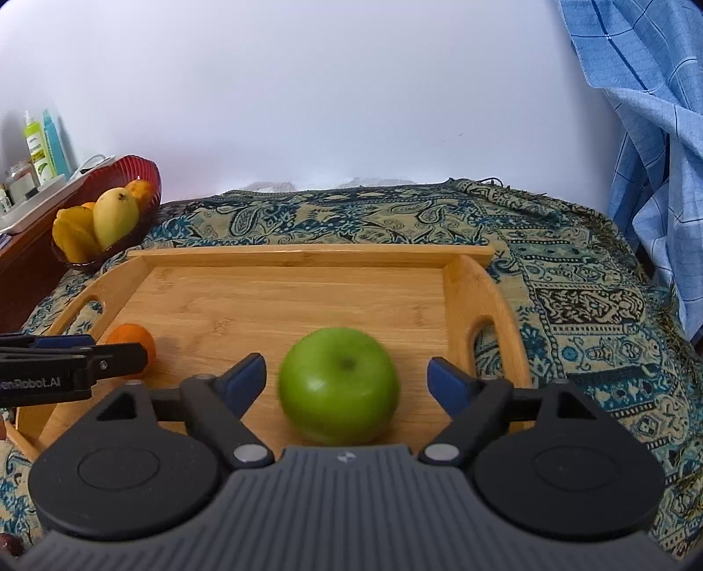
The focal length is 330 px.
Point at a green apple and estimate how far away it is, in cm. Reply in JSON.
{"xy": [338, 379], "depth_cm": 13.2}
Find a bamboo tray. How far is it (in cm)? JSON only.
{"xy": [211, 306], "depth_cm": 25.6}
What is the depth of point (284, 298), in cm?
25.4
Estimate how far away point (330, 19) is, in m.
0.379
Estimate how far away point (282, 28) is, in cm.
39.4
